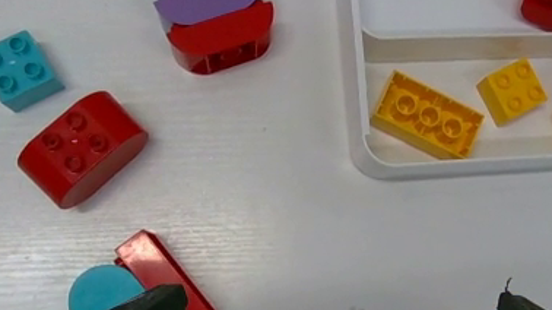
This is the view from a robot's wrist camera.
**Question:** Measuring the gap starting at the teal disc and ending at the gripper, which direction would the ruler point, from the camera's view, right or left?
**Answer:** right

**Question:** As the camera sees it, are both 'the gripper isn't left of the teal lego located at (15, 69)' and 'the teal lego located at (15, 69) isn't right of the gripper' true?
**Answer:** yes

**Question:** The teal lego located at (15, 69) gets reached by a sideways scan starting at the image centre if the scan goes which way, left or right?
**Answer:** left

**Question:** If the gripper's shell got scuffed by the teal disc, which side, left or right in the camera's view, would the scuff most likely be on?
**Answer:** left

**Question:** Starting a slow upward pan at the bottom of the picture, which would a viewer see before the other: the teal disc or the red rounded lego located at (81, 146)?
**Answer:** the teal disc

